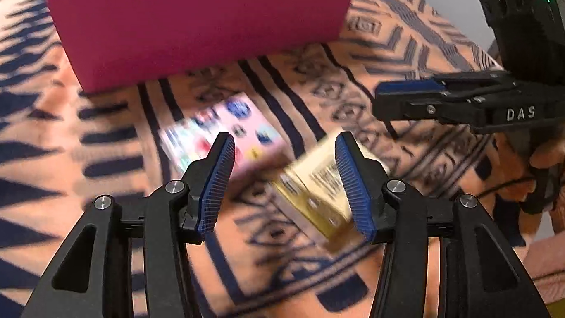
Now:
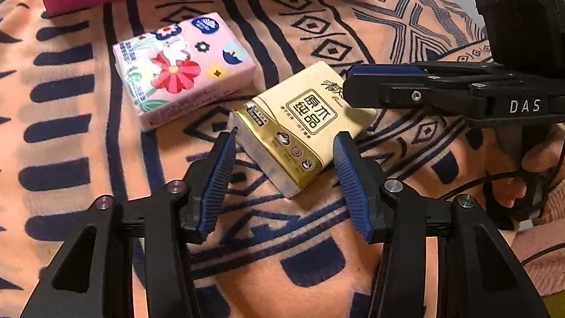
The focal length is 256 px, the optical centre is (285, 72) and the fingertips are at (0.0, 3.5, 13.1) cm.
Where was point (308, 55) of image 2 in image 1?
[328, 120]
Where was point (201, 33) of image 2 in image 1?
[237, 120]
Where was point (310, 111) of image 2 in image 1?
[332, 176]
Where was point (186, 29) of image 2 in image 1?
[223, 116]
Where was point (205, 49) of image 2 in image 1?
[242, 135]
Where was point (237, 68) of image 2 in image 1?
[270, 148]
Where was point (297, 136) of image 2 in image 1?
[324, 200]
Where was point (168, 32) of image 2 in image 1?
[207, 119]
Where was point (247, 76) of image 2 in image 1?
[279, 152]
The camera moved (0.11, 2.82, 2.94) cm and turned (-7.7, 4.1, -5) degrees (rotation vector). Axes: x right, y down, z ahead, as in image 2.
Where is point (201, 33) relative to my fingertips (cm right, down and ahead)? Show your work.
In image 1: (237, 120)
Lens distortion: small
Corrected for the turn = (237, 120) rotated by (7.7, -4.1, 5) degrees = (216, 80)
Shift in y = 80 - 33 = 47 px
Pixels from centre = 80 - 72 = 8 px
Depth = (focal length · move down - pixels from centre · move ahead) / shift = (256 · 2.82 - 8 · 2.94) / 47 = (721.92 - 23.52) / 47 = 698.4 / 47 = 14.9 cm
Right of the camera ≈ -5.1 cm
Down from the camera ≈ -2.3 cm
From the fingertips = (right, down, depth) - fingertips = (-5.1, -2.3, 14.9) - (0.0, 3.5, 13.1) = (-5.1, -5.8, 1.8) cm
Would the fingertips close on that exact spot? no
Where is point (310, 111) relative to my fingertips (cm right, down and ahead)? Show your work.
In image 1: (332, 176)
Lens distortion: too large to triangulate
Depth by eye ≈ 13.6 cm
Right of the camera = (x - centre x) · depth / focal length = (310 - 285) · 13.6 / 256 = 1.3 cm
Down from the camera = (y - centre y) · depth / focal length = (111 - 72) · 13.6 / 256 = 2.1 cm
From the fingertips = (right, down, depth) - fingertips = (1.3, 2.1, 13.6) - (0.0, 3.5, 13.1) = (1.3, -1.4, 0.5) cm
Would the fingertips close on that exact spot? maybe
